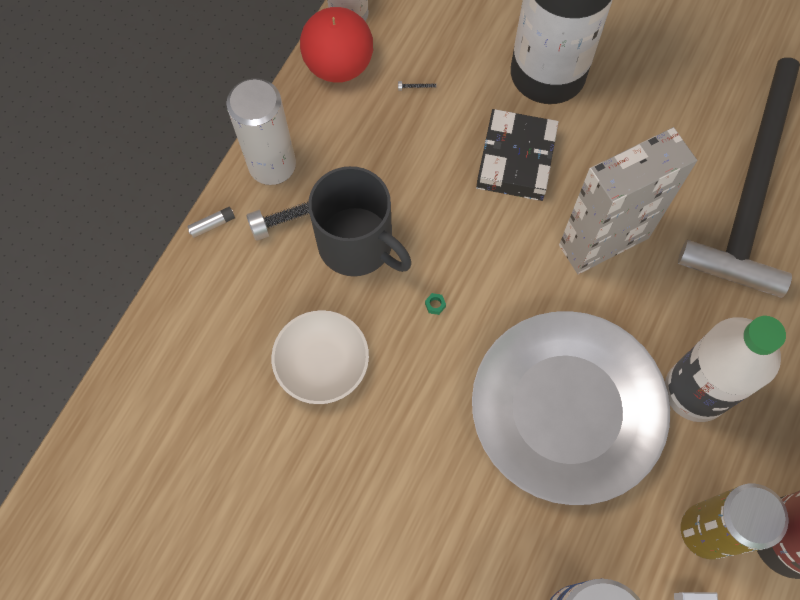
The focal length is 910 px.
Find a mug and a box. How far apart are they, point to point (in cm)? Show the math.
Mug: at (354, 215), depth ~ 98.2 cm
Box: at (517, 155), depth ~ 97.9 cm
Gap across the image ~ 18.7 cm
Depth gap = 98.2 - 97.9 = 0.3 cm
Distance = sqrt(gap across the image**2 + depth gap**2) = sqrt(18.7**2 + 0.3**2) = 18.7 cm
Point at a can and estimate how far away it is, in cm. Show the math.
Pixel: (262, 130)
Edges: (238, 139), (286, 123)
Apparent size = sqrt((286 - 238)**2 + (139 - 123)**2) = 51 px
Physical size ~ 5.0 cm
Depth = focal length * physical size / apparent size = 910 * 5.0 / 51 = 89.2 cm
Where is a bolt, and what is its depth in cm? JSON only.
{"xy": [273, 219], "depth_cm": 96.3}
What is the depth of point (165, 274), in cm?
96.5
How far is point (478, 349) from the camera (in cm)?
93.5
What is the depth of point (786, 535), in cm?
79.3
